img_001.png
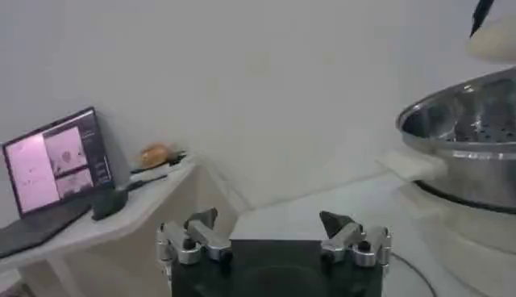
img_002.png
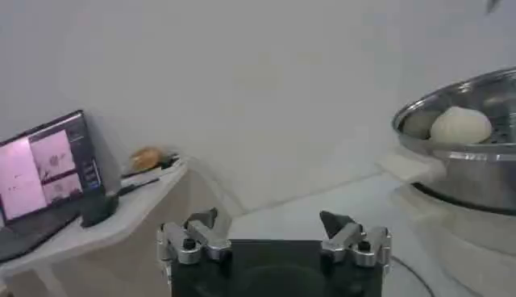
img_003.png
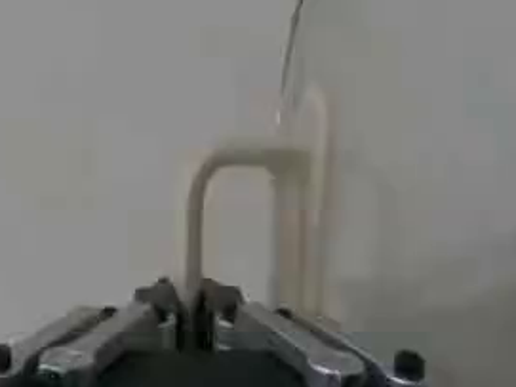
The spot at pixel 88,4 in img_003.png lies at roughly 0.556 meters from the camera.
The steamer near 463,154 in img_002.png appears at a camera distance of 0.259 meters.
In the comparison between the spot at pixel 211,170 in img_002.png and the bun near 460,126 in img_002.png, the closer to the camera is the bun near 460,126 in img_002.png.
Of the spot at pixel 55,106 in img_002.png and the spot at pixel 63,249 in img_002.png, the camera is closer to the spot at pixel 63,249 in img_002.png.
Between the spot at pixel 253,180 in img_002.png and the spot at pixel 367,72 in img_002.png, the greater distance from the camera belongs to the spot at pixel 253,180 in img_002.png.
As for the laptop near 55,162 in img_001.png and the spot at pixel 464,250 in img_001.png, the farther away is the laptop near 55,162 in img_001.png.
